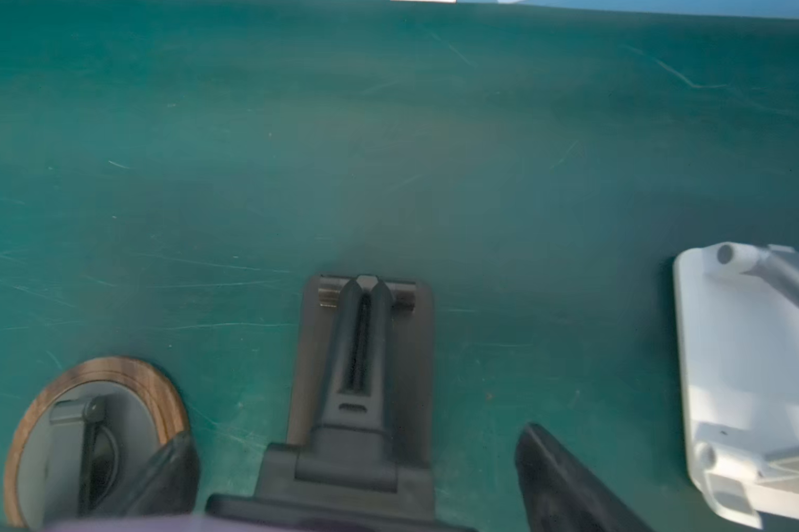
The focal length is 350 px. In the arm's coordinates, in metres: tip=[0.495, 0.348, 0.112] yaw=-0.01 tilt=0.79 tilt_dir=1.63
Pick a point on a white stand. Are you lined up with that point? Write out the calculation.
White stand: at (766, 427)
Spot straight below the gripper: (350, 456)
Gap right in the picture ≈ 0.186 m
Gap up in the picture ≈ 0.002 m
Picture right, in the arm's axes = (cos(yaw), sin(yaw)) = (cos(-0.01), sin(-0.01)) = (1.000, -0.010)
Picture up, in the arm's axes = (-sin(yaw), cos(yaw)) = (0.010, 1.000)
Move = gap right * picture right + gap up * picture up = 0.186 * (1.000, -0.010) + 0.002 * (0.010, 1.000) = (0.186, 0.000) m
Target = tip + move = (0.495, 0.348) + (0.186, 0.000) = (0.681, 0.348) m
Distance to move = sqrt(0.186^2 + 0.000^2) = 0.186 m
Lined up (within 0.02 m)? 0.186 >= 0.02, so no
